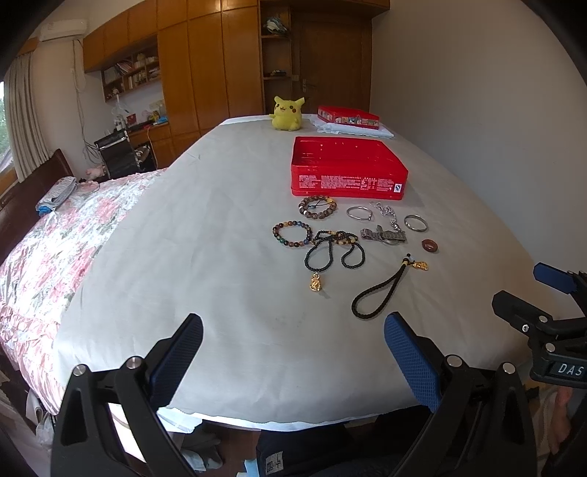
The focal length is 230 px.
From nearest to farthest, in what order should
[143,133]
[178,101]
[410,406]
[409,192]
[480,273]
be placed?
[410,406]
[480,273]
[409,192]
[178,101]
[143,133]

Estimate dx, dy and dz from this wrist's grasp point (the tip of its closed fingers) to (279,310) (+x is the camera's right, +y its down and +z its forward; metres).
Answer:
(-0.017, 0.038, 0.131)

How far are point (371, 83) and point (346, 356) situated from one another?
3164mm

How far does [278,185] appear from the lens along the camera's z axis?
1.621 ft

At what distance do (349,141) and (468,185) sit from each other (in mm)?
1035

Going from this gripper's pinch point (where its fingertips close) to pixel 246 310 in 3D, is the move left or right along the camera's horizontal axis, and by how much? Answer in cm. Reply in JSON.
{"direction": "left", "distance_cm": 5.7}

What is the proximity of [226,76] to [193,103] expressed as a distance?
461mm

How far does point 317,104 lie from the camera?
2469mm

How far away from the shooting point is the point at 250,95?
1.89m

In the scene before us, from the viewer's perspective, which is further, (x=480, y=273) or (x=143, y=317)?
(x=480, y=273)

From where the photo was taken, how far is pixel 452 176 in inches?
23.00

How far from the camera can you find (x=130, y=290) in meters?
0.28

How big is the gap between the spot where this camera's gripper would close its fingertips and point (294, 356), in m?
0.12

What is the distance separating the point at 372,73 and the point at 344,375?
10.377ft

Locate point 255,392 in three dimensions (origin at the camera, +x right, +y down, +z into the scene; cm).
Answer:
(-3.9, 14.4, 19.2)

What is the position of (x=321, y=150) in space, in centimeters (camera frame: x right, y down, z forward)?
(8.0, -28.5, 60.0)

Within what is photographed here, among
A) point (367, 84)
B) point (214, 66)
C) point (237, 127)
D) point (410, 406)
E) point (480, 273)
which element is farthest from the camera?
point (367, 84)

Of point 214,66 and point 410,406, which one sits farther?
point 214,66

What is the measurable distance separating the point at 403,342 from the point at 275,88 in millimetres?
2715

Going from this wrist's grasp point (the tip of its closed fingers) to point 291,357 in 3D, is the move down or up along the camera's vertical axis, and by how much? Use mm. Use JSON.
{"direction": "down", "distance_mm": 79}

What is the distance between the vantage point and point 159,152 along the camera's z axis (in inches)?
86.70

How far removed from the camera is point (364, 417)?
0.18m

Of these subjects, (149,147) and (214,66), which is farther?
(149,147)

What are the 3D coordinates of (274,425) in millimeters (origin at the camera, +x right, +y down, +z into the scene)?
(-20, 185, 183)

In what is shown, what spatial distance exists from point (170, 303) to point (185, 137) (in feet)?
8.35

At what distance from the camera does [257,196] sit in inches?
18.08

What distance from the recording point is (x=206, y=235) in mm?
367
